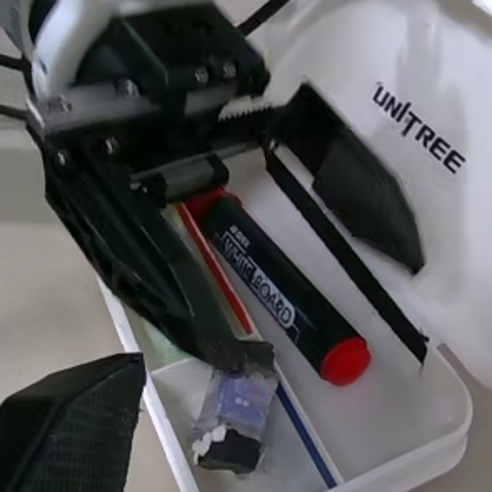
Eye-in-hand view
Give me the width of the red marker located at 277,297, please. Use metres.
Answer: 0.017 metres
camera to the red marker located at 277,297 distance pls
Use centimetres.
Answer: 21.7 centimetres
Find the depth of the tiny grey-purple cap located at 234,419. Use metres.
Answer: 0.182 metres
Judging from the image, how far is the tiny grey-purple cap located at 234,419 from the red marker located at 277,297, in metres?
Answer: 0.051 metres
